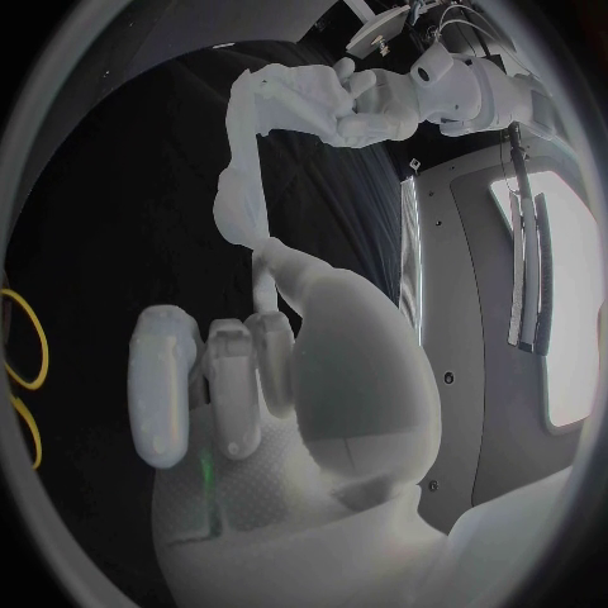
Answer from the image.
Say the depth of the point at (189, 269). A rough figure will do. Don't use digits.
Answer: Thirty-nine centimetres.
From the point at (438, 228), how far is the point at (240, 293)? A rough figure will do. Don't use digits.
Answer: Two hundred eight centimetres.
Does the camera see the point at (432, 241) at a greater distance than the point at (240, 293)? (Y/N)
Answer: Y.
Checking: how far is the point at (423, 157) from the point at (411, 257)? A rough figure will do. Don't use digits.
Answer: One hundred forty-seven centimetres.
